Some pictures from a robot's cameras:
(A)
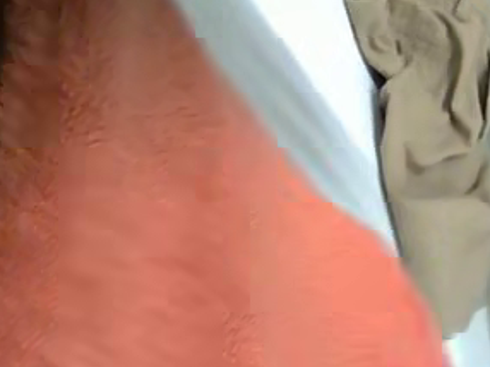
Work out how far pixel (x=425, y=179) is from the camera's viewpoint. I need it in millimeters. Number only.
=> 543
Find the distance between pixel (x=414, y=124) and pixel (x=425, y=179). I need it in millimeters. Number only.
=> 47
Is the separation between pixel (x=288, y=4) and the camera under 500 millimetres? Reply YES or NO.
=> YES
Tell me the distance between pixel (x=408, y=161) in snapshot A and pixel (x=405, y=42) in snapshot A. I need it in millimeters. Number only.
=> 154
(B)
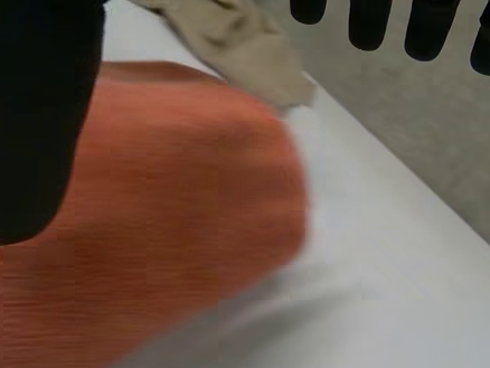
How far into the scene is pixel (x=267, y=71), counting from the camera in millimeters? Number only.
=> 560
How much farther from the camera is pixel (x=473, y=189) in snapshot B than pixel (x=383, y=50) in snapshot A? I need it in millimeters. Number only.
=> 113
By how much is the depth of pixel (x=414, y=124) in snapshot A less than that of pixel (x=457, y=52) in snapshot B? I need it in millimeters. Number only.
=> 132
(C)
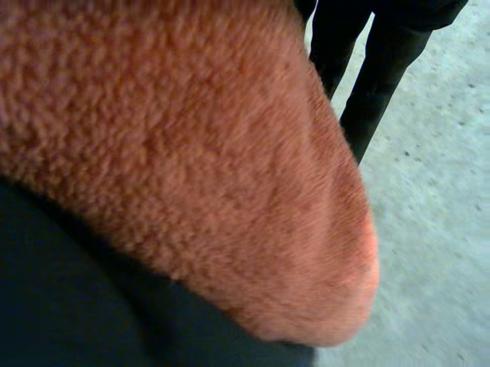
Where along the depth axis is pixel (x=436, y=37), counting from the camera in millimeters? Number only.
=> 546
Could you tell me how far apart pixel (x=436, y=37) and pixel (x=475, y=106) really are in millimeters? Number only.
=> 145
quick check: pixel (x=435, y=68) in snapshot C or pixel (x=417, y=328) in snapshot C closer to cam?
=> pixel (x=417, y=328) in snapshot C
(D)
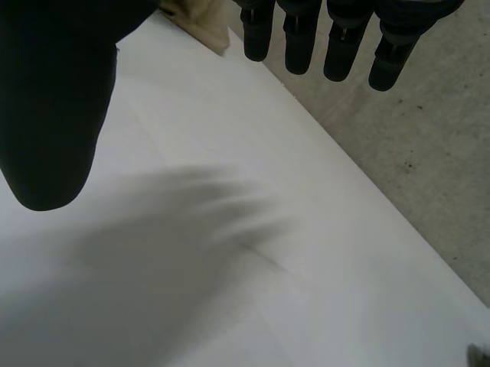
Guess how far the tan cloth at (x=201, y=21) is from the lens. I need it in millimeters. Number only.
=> 557
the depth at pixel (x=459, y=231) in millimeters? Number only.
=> 569
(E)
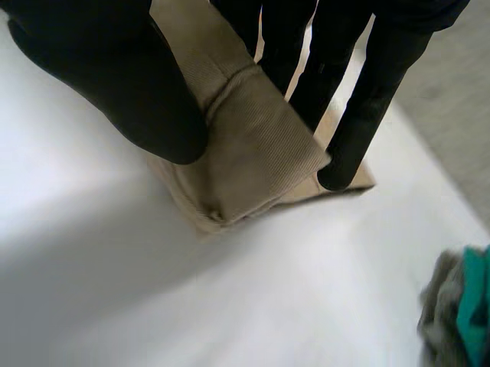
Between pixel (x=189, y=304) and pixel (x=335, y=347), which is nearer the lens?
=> pixel (x=189, y=304)
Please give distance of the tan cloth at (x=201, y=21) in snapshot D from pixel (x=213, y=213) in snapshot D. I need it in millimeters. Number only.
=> 464
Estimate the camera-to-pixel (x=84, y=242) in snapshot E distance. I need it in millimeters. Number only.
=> 176
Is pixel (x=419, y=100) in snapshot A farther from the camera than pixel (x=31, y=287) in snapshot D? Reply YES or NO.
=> YES
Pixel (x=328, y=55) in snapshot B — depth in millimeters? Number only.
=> 815
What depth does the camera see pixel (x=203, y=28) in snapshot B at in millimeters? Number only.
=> 570
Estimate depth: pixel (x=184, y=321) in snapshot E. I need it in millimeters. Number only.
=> 186
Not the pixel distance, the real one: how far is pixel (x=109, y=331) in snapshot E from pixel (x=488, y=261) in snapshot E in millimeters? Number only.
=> 421
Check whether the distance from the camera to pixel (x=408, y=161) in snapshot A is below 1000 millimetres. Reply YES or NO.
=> YES
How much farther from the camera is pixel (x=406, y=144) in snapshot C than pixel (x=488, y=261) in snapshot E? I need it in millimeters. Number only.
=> 153
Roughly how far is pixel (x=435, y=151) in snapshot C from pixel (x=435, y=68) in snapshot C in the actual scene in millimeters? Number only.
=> 155
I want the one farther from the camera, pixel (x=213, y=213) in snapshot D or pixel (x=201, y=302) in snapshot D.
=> pixel (x=213, y=213) in snapshot D
